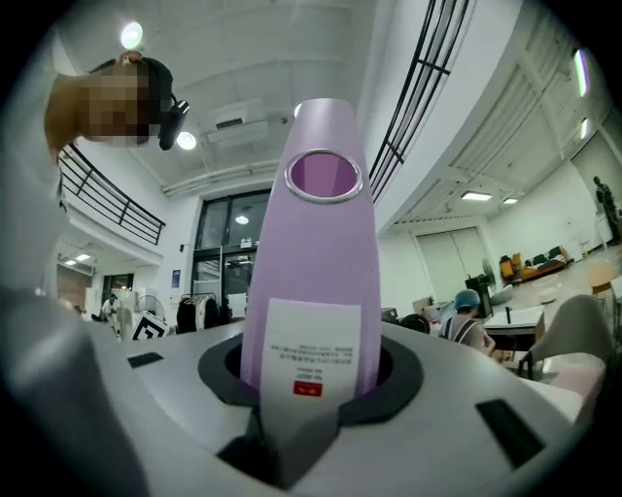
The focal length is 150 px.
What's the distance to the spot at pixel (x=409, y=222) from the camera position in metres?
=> 3.38
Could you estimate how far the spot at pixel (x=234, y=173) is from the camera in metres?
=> 3.60
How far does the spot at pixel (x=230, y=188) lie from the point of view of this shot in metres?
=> 3.80
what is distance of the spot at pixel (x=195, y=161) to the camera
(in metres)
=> 3.60
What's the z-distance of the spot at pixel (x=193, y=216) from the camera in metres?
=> 3.42
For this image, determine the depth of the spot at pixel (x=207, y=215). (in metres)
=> 3.85
